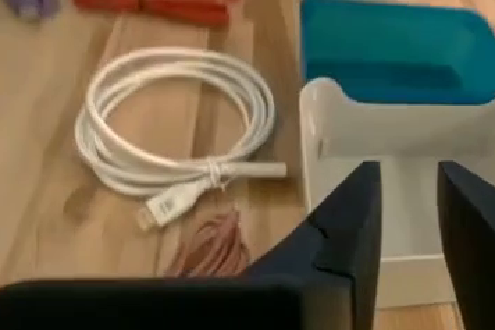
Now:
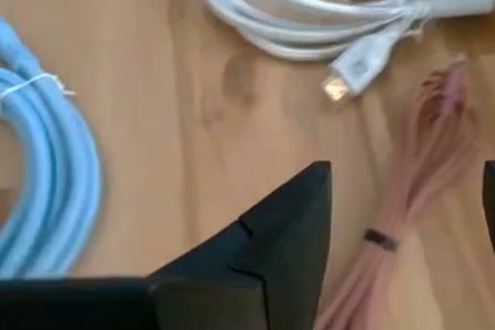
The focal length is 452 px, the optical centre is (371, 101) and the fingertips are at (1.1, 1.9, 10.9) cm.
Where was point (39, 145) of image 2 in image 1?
out of view
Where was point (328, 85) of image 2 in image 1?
[139, 216]
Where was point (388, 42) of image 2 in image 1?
[196, 190]
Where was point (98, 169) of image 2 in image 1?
out of view
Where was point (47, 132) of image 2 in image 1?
out of view
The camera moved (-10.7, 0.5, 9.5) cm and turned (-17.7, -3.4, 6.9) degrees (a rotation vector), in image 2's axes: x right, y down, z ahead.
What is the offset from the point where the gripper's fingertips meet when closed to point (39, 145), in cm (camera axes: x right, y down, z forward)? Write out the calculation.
Match in image 1: out of view, so can't triangulate
Depth ≈ 17.9 cm
Right of the camera ≈ -13.3 cm
Down from the camera ≈ 1.8 cm
Offset = (right, down, depth) - fingertips = (-13.3, 1.8, 17.9) - (1.1, 1.9, 10.9) = (-14.4, -0.1, 7.0) cm
Between the fingers? no
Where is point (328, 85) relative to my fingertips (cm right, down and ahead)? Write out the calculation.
Match in image 1: (139, 216)
Lens distortion: small
With the camera's turn undone = (139, 216) rotated by (17.7, 3.4, -6.9) degrees = (186, 97)
Parallax in x = 186 - 328 = -142 px
Pixels from centre = 186 - 371 = -185 px
Depth = (focal length · move right - pixels from centre · move ahead) / parallax = (452 · (-10.7) - (-185) · 9.5) / (-142) = (-4836.4 - (-1757.5)) / (-142) = -3078.9 / (-142) = 21.7 cm
Right of the camera = (x - centre x) · depth / focal length = (328 - 371) · 21.7 / 452 = -2.1 cm
Down from the camera = (y - centre y) · depth / focal length = (85 - 101) · 21.7 / 452 = -0.8 cm
Offset = (right, down, depth) - fingertips = (-2.1, -0.8, 21.7) - (1.1, 1.9, 10.9) = (-3.2, -2.7, 10.8) cm
Between the fingers? no
